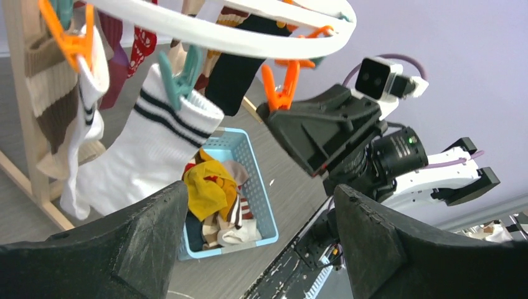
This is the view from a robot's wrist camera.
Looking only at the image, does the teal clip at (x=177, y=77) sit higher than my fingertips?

Yes.

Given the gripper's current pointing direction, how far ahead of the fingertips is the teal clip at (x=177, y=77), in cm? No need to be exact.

About 9 cm, forward only.

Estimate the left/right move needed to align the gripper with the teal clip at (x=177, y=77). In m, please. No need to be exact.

That's 0.06 m to the left.

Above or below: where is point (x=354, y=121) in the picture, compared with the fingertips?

Point (x=354, y=121) appears above the fingertips in the picture.

